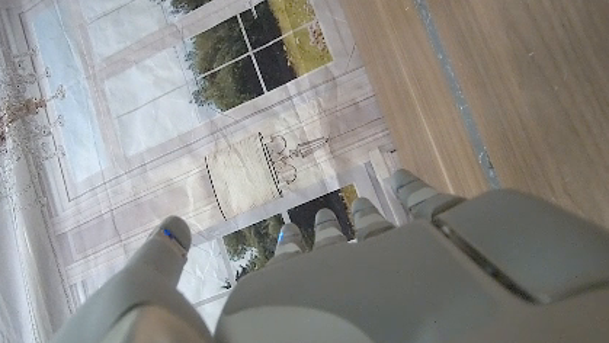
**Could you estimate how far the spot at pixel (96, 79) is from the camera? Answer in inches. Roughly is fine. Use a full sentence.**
From the viewpoint of this photo, the spot at pixel (96, 79) is 23 in away.

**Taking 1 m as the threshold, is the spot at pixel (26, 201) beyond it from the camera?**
nope

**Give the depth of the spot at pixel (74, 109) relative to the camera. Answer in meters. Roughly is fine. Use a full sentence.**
From the viewpoint of this photo, the spot at pixel (74, 109) is 0.58 m away.

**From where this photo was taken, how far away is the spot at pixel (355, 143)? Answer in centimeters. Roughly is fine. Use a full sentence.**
Measured from the camera, the spot at pixel (355, 143) is 56 cm away.

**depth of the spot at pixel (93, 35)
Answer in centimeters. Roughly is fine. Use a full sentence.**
The distance from the camera to the spot at pixel (93, 35) is 58 cm.

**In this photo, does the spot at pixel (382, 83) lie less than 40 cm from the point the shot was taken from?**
nope

